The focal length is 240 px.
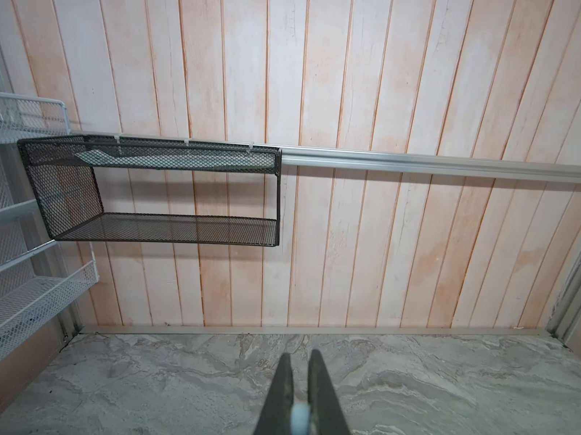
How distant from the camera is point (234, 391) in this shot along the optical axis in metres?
0.424

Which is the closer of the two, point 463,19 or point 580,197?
point 463,19

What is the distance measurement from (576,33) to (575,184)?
0.880ft

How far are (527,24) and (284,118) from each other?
1.431 ft

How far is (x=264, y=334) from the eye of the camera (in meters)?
0.539

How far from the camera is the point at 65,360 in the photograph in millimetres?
470

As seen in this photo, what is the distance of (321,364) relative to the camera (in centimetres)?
8.2

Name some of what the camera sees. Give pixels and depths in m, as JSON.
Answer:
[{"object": "pale blue toothbrush", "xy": [299, 414], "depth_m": 0.074}]

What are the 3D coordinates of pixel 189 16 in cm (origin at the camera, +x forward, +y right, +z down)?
(40.0, -16.0, -29.8)

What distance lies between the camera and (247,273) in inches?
21.29

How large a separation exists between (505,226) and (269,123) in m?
0.545

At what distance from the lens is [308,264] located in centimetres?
53.5

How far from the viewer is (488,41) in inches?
16.15

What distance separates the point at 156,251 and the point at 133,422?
0.275 meters

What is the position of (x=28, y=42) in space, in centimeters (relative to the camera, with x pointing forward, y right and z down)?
(40.6, -41.1, -25.8)

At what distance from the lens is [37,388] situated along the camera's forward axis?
1.388ft

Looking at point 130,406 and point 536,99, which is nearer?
point 130,406
